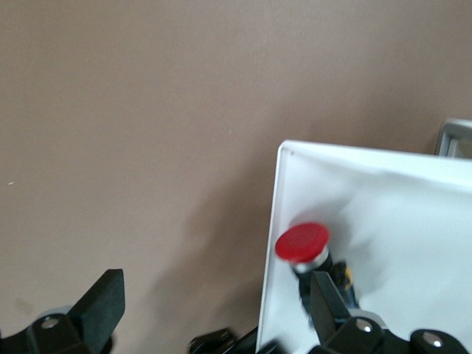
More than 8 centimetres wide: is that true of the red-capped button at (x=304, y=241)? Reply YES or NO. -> NO
